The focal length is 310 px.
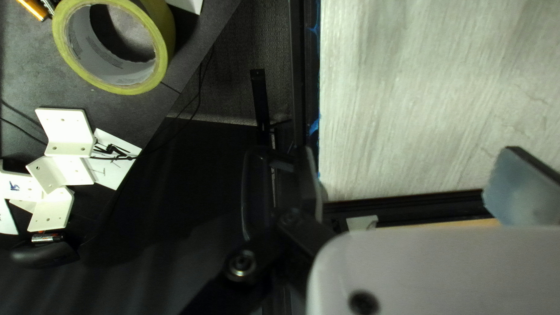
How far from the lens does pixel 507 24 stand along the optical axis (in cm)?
19.9

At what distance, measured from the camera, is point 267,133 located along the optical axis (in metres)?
1.159

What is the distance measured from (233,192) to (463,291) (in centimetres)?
87.6

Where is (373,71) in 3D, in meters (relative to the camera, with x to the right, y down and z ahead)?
(0.066, -0.058, 0.215)

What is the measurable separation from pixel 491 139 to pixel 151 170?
89.6cm

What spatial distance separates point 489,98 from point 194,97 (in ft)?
3.418

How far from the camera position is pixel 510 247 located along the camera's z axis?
0.256ft

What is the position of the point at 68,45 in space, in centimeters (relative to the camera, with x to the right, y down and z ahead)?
(-18.9, -10.0, 28.7)

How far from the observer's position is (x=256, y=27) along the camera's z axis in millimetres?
1005

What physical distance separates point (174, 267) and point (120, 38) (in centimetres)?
55.5

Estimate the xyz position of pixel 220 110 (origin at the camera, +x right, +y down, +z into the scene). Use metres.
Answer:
(-0.214, -0.172, 1.197)

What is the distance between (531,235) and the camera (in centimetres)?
8.2

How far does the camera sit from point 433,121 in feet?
0.800

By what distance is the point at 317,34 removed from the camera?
0.199 metres

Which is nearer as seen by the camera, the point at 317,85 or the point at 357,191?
the point at 317,85

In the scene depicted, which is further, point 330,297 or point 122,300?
point 122,300

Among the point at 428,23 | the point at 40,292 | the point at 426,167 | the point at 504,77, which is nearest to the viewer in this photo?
the point at 428,23

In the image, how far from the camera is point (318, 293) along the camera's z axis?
0.073 m

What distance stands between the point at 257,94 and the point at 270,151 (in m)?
0.764

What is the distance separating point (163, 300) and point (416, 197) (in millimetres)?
595

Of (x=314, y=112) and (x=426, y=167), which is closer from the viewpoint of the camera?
(x=314, y=112)

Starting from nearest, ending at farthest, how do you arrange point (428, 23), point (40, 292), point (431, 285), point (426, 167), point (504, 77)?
1. point (431, 285)
2. point (428, 23)
3. point (504, 77)
4. point (426, 167)
5. point (40, 292)

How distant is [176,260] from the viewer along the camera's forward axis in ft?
2.449
